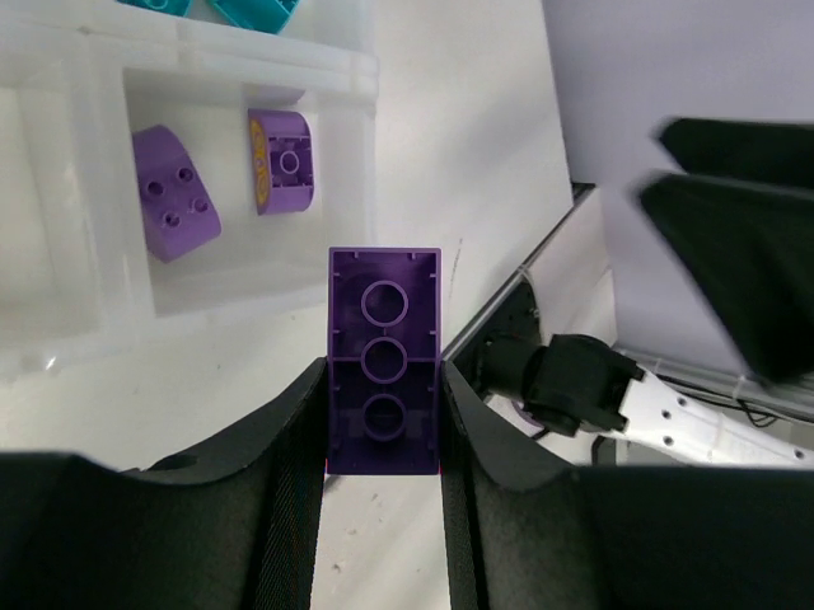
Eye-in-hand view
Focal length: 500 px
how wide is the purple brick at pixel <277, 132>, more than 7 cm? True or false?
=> false
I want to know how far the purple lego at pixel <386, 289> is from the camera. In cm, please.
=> Close to 13.6 cm.
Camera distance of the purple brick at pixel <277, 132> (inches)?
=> I'd say 11.7 in.
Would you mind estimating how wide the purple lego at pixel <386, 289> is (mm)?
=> 30 mm, roughly.
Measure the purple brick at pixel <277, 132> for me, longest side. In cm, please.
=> 6.0 cm end to end.
